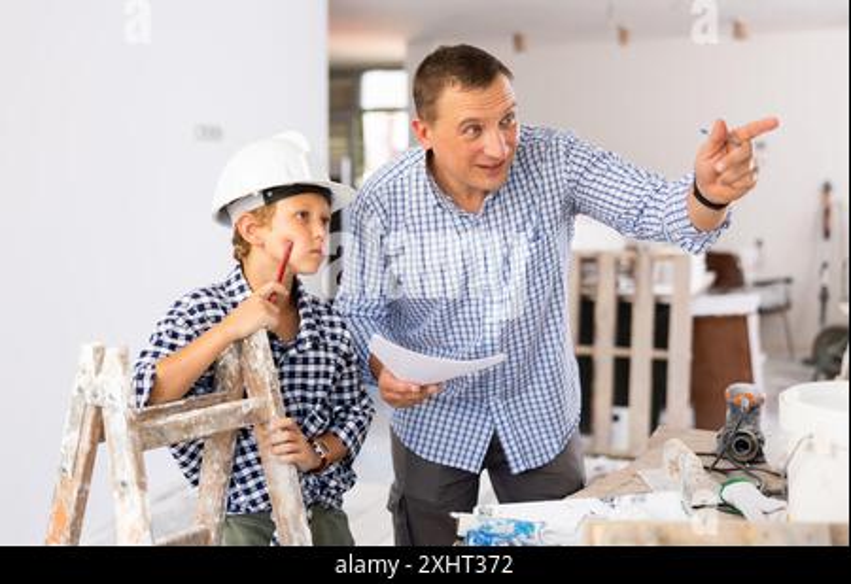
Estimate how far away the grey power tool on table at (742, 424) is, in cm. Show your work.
Opposite edges: (742, 382), (739, 465)
Actual size ≈ 15.7 cm
Size in the image = √((742 - 739)² + (465 - 382)²) = 83 px
Focal length ≈ 1030 px
Distance from the camera = focal length × actual size / size in the image = 1030 × 15.7 / 83 = 194.8 cm
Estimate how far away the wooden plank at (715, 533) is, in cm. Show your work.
Opposite edges: (583, 531), (848, 531)
Actual size ≈ 26.7 cm
Size in the image = 848 - 583 = 265 px
Distance from the camera = focal length × actual size / size in the image = 1030 × 26.7 / 265 = 103.8 cm
